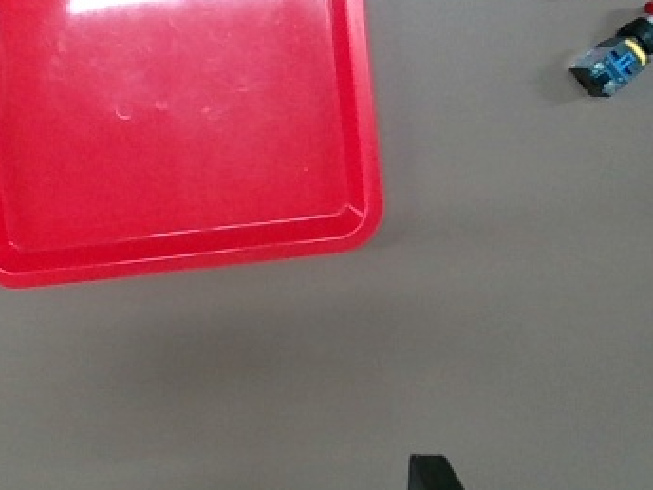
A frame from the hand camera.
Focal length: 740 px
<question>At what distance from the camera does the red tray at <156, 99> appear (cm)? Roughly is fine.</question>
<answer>59 cm</answer>
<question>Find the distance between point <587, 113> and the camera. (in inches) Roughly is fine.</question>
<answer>24 in</answer>
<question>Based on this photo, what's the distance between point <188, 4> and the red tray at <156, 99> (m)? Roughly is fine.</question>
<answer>0.08 m</answer>
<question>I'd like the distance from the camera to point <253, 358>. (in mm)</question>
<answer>648 mm</answer>
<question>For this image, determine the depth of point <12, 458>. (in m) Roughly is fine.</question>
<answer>0.65 m</answer>
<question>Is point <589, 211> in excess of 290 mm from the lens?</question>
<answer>yep</answer>
